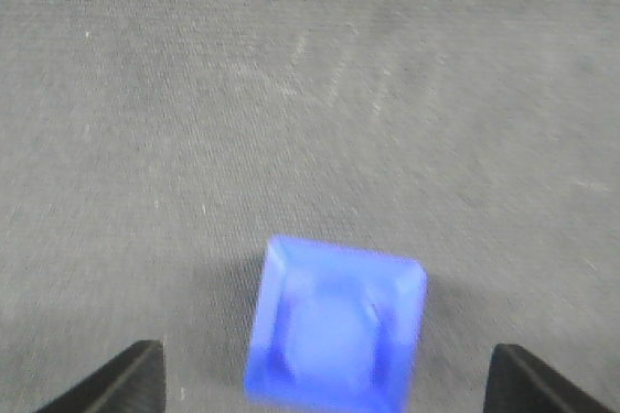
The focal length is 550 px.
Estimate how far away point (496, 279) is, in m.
0.226
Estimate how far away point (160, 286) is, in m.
0.234
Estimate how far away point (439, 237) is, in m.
0.228
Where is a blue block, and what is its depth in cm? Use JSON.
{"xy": [337, 324], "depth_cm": 14.0}
